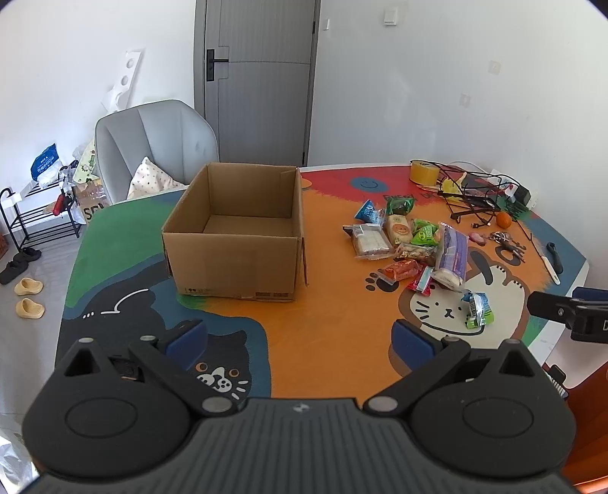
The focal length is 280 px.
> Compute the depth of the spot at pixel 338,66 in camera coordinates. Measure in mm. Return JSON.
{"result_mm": 1493}
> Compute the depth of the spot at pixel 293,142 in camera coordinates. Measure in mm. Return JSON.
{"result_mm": 2088}
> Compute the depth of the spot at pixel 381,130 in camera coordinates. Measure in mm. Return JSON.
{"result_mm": 1321}
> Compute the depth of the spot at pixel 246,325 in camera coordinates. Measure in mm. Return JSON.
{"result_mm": 311}
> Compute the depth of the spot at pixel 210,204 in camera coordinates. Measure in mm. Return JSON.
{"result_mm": 463}
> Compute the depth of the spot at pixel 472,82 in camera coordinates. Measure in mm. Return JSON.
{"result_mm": 760}
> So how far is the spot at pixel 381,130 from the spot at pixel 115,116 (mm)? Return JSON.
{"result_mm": 1216}
